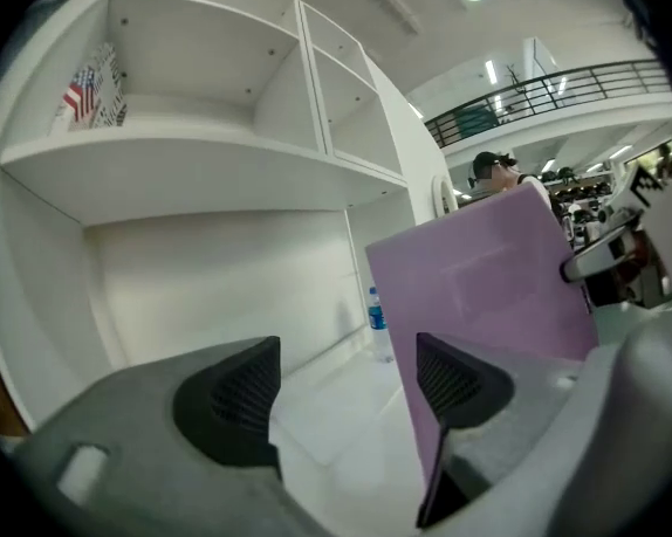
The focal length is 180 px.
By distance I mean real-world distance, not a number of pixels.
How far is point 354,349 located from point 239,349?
566 millimetres

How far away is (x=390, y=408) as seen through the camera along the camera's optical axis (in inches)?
13.28

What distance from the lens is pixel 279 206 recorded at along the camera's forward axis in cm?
41.8

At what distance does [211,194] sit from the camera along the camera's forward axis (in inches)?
9.99

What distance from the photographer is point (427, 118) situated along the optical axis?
3.102 metres

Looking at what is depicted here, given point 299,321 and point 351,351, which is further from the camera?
point 351,351

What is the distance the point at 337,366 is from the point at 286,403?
18.5cm

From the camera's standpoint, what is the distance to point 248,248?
0.408m

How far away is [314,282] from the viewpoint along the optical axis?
527 mm

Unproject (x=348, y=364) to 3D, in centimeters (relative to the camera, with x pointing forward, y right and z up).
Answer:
(52.6, 3.5, -30.3)

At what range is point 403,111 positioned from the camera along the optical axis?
108.4 cm

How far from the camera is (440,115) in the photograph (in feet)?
9.307

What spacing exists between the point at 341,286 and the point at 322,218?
0.766 feet

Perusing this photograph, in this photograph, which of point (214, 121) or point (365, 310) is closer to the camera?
point (214, 121)

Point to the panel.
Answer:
[492,286]

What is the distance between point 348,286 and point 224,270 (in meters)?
0.387

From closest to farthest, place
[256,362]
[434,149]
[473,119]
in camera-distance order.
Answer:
[256,362] → [434,149] → [473,119]

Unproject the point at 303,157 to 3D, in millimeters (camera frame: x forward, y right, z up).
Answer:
(210, -45, 148)
